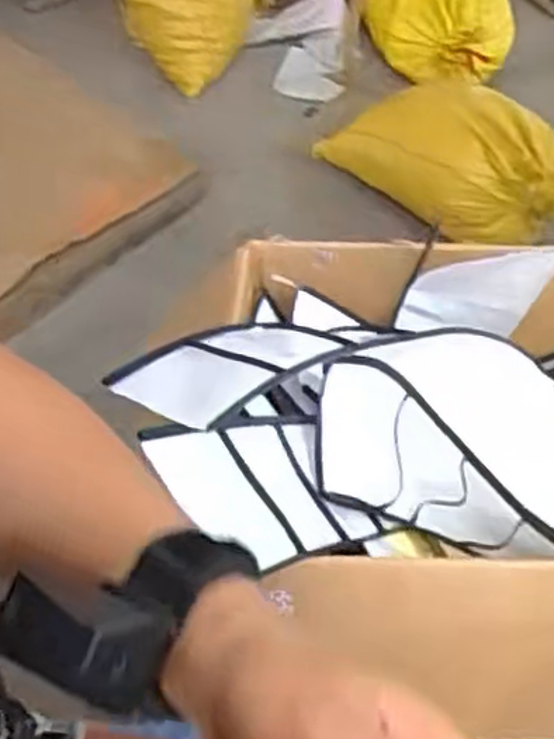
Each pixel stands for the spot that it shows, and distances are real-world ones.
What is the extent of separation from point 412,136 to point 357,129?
107mm

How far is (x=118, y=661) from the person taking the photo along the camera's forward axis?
0.29 meters

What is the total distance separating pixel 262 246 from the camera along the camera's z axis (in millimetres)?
678

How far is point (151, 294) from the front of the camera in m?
1.39

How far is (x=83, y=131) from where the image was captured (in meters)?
1.43

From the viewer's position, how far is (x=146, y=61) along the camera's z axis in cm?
178.5

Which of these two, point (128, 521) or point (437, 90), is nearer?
point (128, 521)

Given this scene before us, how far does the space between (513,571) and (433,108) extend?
106.1 cm

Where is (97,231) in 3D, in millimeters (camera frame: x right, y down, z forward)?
(-271, -216, 1412)

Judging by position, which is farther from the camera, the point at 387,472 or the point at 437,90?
the point at 437,90

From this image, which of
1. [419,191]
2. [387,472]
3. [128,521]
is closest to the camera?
[128,521]

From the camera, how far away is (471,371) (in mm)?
726

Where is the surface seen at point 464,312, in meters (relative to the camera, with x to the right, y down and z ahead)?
(0.151, -0.046, 0.702)

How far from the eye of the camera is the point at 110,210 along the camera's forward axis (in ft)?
4.59

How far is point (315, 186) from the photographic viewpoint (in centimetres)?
155.6

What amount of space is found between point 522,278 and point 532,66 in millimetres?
1239

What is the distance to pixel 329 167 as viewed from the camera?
1.55 m

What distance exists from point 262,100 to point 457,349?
45.14 inches

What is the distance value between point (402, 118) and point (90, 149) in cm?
49.9

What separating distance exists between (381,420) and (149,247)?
82.6 cm

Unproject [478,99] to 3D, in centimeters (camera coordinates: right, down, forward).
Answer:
(32.7, -43.8, 140.2)

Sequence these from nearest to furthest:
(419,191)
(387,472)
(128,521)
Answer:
(128,521) → (387,472) → (419,191)

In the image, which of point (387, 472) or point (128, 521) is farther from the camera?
point (387, 472)
